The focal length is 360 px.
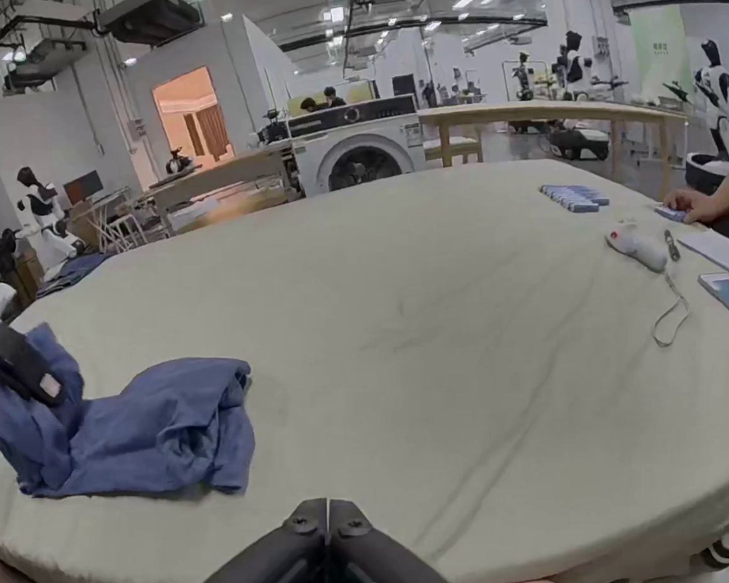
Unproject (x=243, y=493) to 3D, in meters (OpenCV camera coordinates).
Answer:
(-0.096, 0.161, 0.246)

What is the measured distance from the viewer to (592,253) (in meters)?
0.505

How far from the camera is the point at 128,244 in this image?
4.092 metres

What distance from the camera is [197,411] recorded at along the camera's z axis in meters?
0.292

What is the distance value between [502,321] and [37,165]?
6.207m

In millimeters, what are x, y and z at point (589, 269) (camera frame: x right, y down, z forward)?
(325, -41, 461)

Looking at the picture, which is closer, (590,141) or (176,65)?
(590,141)

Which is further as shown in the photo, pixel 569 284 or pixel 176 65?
pixel 176 65

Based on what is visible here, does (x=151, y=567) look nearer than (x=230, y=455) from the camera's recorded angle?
Yes

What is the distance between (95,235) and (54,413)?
195.34 inches

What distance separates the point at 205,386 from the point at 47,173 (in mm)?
6064

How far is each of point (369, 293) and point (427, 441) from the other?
0.854ft

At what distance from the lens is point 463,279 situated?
489 mm

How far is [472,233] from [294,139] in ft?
3.884

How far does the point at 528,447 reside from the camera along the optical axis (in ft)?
0.807

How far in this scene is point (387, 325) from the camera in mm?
424

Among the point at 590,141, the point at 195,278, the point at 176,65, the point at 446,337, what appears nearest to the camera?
the point at 446,337

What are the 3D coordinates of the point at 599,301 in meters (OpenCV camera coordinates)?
(0.294, 0.002, 0.394)

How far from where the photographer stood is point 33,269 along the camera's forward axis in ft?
11.355

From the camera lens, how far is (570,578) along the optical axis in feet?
0.580

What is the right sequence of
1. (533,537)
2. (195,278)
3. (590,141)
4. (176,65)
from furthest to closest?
(176,65)
(590,141)
(195,278)
(533,537)

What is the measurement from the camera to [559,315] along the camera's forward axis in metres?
0.385

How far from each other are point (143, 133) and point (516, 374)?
7.185 metres
